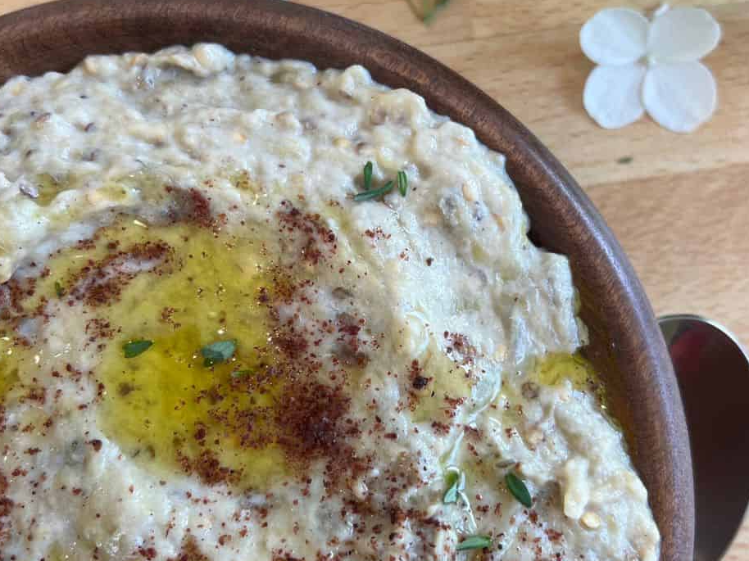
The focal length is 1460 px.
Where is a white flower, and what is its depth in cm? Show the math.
Pixel: (651, 66)
Opposite edges: (592, 69), (705, 66)
Apparent size = sqrt((705 - 592)^2 + (69 - 66)^2) = 113 px
Real size: about 2.5 cm
Depth = focal length * real size / apparent size = 1460 * 2.5 / 113 = 32.3 cm
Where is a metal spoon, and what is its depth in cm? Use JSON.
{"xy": [716, 428], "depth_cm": 32.1}
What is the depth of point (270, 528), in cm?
26.2
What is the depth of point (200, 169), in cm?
26.7
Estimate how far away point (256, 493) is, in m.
0.265
